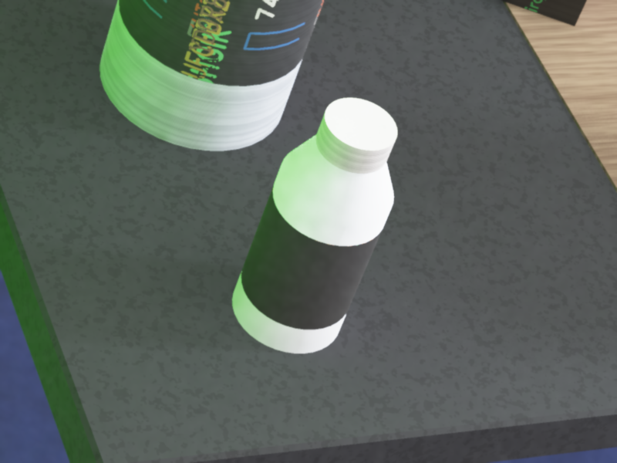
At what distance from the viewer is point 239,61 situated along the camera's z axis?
103.7 centimetres

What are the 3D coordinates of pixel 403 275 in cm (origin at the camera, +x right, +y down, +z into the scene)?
(4.2, 1.9, 105.2)

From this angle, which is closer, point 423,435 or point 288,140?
point 423,435

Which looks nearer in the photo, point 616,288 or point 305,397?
point 305,397

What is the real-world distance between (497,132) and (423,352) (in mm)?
161

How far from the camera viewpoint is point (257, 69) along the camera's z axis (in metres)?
1.045

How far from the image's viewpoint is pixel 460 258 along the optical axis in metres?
1.069

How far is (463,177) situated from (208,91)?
0.450 feet

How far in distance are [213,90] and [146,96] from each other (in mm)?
32

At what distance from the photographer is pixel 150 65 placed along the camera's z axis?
41.31 inches

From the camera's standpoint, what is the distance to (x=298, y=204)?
948 mm

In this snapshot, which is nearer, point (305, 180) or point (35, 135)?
point (305, 180)

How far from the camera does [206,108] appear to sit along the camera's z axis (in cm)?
105.5

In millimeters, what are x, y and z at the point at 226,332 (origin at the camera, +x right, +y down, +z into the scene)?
(-35, 43, 996)

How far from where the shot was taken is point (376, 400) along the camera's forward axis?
99.3 centimetres

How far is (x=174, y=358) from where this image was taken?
3.208 feet

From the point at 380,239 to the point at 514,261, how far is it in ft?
0.210
